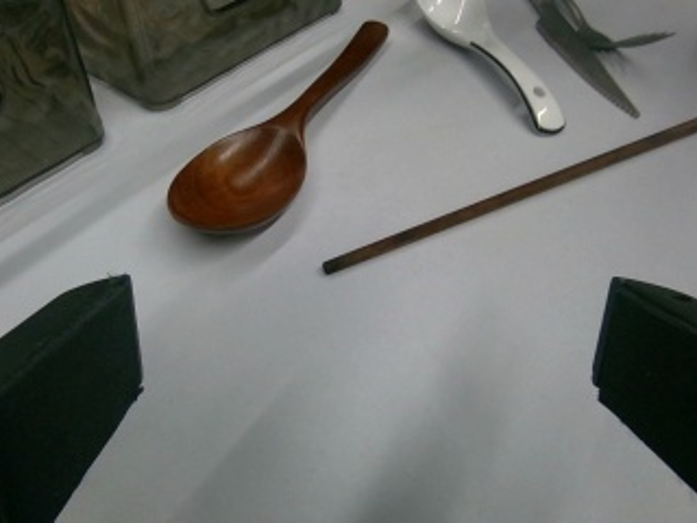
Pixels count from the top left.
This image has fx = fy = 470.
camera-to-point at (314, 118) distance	215 mm
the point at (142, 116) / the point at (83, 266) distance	83 mm
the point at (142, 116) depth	203 mm
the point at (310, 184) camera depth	188 mm
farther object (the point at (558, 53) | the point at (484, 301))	The point at (558, 53)
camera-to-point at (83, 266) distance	152 mm
